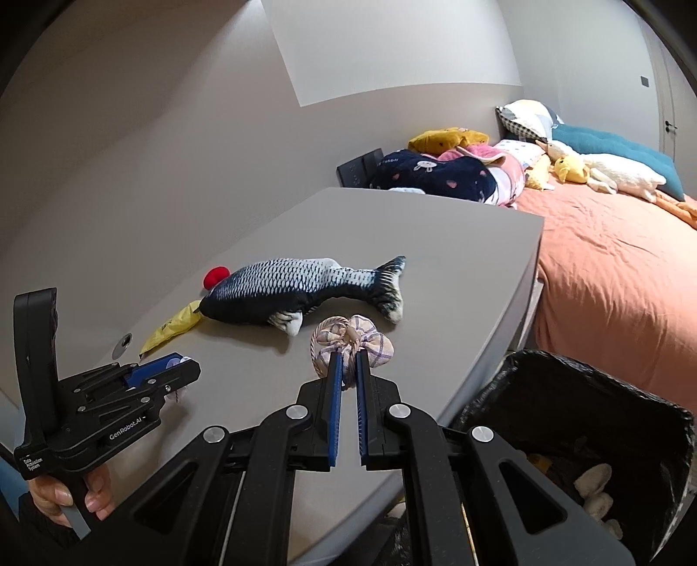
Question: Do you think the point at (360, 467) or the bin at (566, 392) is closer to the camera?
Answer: The point at (360, 467)

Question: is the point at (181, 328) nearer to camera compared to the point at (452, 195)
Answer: Yes

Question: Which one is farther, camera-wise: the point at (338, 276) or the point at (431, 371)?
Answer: The point at (338, 276)

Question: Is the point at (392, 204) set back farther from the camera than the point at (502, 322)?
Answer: Yes

